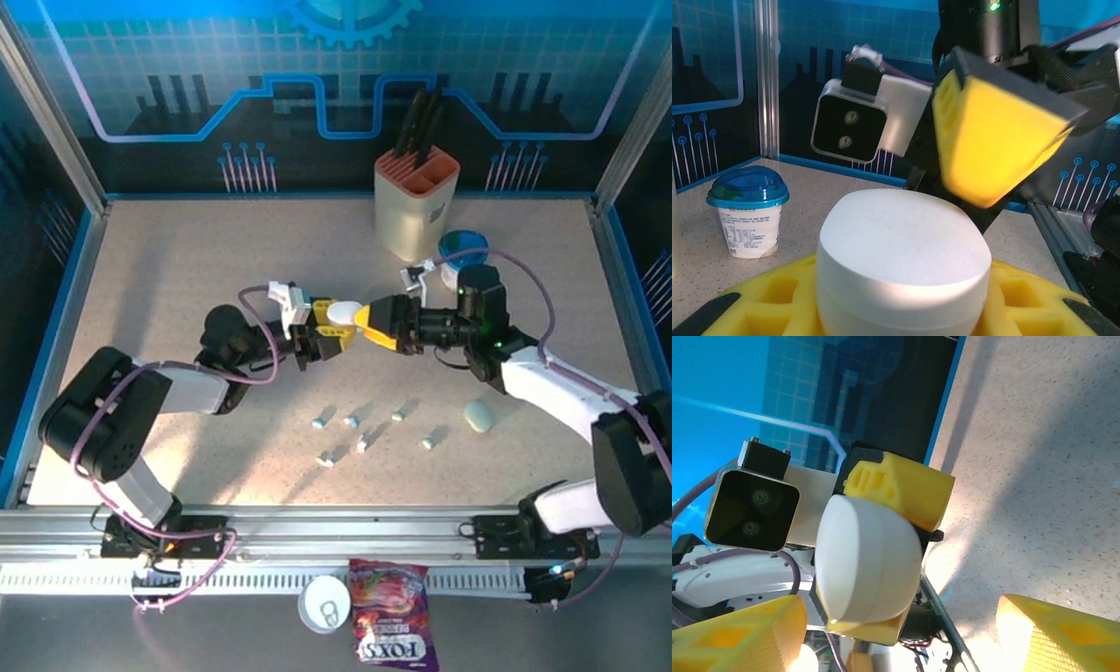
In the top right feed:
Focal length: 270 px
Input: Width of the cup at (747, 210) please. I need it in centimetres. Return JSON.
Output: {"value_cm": 9.3}
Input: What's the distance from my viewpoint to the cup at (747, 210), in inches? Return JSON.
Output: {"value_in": 13.6}
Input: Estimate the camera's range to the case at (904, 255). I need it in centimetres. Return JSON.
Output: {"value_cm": 5.3}
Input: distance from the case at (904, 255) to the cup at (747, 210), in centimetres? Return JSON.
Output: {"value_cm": 35.0}
